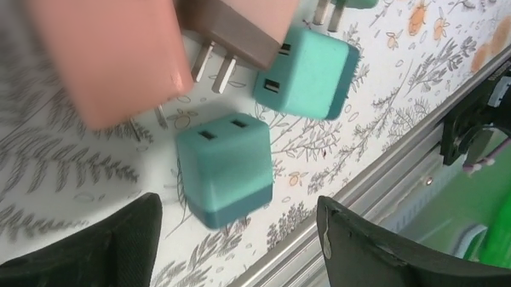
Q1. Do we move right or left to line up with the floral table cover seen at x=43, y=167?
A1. left

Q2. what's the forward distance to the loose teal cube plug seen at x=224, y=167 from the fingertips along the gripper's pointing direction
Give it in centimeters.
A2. around 1.2 cm

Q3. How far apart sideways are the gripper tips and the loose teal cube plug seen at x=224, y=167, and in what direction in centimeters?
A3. left 0.6 cm

